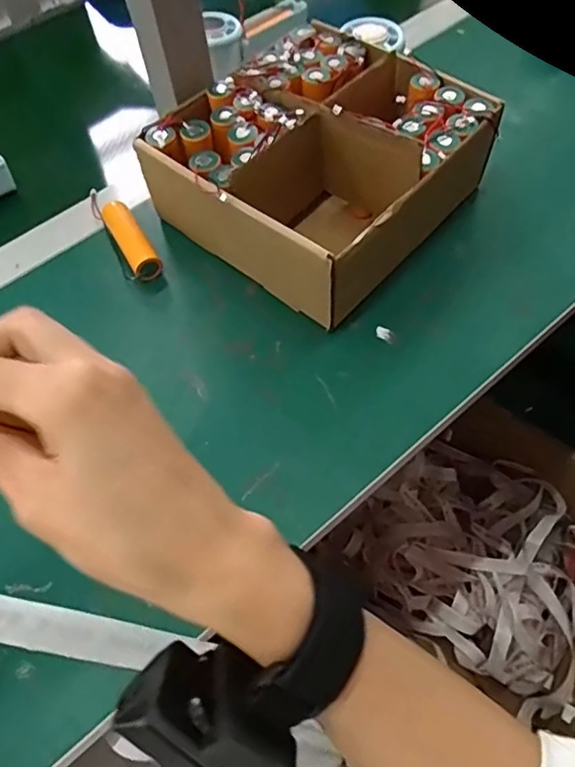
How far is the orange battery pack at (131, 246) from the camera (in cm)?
42.9
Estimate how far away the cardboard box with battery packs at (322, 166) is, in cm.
41.2
